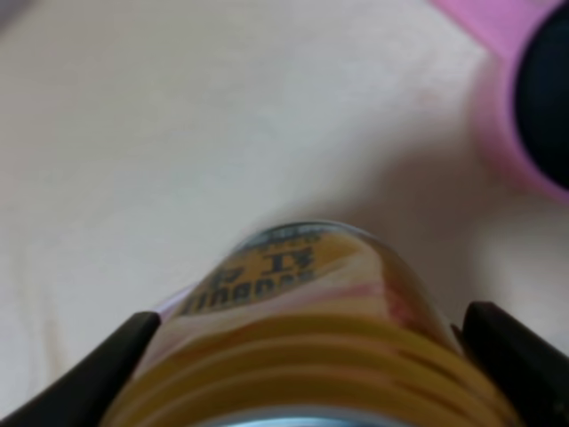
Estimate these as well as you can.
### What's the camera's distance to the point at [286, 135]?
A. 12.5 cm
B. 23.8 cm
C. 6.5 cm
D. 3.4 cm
B

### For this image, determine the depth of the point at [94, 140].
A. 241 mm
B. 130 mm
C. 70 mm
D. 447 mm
A

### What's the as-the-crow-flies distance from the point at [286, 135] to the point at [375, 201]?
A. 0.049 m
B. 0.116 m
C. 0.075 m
A

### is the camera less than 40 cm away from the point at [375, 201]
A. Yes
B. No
A

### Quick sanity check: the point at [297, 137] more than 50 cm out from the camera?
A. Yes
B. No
B

